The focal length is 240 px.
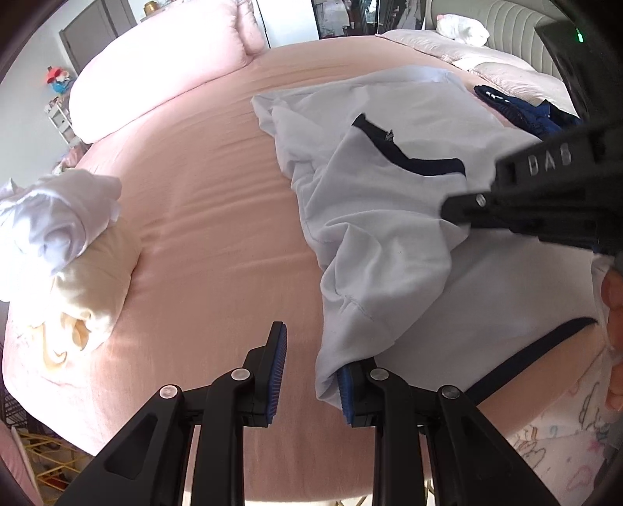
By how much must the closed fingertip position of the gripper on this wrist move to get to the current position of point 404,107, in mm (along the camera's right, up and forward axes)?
(138, 257, 138)

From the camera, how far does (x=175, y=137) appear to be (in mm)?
383

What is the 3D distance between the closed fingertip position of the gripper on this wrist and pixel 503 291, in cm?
14.2

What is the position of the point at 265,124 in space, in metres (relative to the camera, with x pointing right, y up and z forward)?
(-0.059, 0.196, 0.295)

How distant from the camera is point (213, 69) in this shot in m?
0.642

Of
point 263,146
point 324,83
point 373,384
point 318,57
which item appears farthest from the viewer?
point 318,57

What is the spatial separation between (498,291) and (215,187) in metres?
0.281

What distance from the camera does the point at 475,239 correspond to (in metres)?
0.154

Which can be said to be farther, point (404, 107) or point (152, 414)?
point (404, 107)

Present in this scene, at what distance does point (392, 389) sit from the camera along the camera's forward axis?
70 mm

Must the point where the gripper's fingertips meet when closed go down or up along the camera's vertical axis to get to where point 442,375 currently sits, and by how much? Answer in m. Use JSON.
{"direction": "down", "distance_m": 0.035}

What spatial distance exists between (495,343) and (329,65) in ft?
2.013

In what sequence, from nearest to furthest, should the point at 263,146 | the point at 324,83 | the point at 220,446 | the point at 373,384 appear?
the point at 220,446
the point at 373,384
the point at 263,146
the point at 324,83

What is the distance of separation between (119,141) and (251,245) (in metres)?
0.820

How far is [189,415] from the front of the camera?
0.061m

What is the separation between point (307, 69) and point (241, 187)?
43.4 cm

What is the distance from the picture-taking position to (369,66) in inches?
15.49

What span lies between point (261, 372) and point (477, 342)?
13.7 cm

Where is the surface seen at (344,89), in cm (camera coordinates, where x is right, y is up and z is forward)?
(6.0, 28.3, 31.1)

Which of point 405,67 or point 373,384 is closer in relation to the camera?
point 373,384

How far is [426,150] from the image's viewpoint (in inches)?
8.45

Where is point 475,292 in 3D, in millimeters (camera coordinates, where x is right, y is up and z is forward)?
(115, -20, 136)

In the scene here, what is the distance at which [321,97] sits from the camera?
0.305 m

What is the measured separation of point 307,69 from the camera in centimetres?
42.9

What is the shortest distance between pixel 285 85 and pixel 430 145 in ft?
1.123

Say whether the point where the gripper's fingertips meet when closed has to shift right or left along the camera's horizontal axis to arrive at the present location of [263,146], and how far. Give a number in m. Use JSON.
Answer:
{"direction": "left", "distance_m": 0.054}
